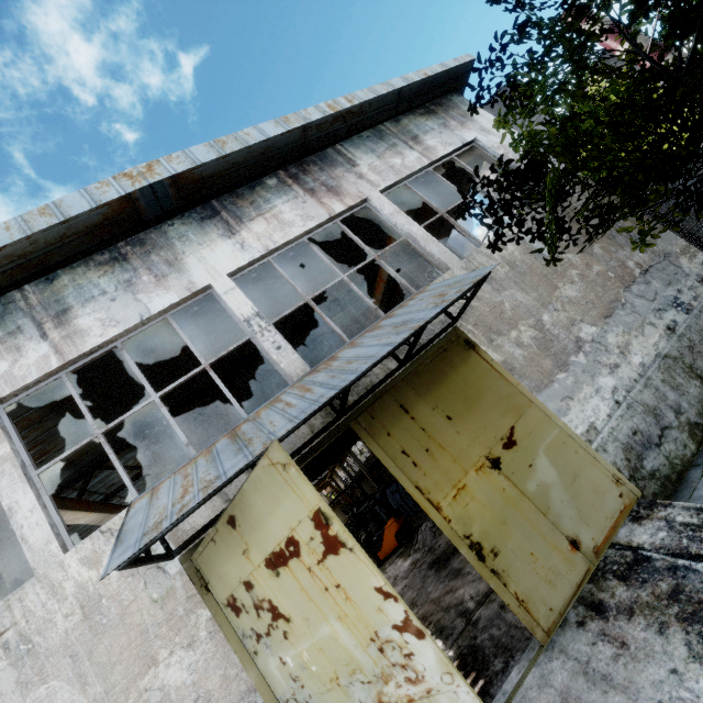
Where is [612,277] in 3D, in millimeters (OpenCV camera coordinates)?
(5752, -1635, 7750)

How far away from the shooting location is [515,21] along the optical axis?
6.05 meters

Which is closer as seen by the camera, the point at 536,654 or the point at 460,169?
the point at 536,654

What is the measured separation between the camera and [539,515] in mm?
5309

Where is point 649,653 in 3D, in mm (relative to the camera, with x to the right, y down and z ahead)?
(3195, 3230, 3766)

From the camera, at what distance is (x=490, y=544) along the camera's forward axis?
5.07 meters

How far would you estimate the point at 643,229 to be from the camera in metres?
6.18

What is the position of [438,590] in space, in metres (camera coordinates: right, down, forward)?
(2.15, 5.88, 8.66)

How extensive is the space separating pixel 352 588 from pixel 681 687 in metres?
3.39

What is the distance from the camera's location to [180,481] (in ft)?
14.6

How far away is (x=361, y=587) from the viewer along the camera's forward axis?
2.94 metres

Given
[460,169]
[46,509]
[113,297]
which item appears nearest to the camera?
[46,509]

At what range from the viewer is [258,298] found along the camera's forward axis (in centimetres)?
1177

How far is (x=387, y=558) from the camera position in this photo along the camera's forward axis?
15844 millimetres

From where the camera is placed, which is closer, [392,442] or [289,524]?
[289,524]

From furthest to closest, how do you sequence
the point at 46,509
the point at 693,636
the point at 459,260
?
the point at 459,260
the point at 46,509
the point at 693,636

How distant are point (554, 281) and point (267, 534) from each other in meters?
7.34

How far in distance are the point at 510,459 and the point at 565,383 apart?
6.33 ft

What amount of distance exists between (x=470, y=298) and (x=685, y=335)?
4.96 metres

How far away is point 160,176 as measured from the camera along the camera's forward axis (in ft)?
22.4

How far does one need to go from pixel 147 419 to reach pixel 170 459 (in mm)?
4611

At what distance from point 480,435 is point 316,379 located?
2870mm

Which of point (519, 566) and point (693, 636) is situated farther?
point (519, 566)
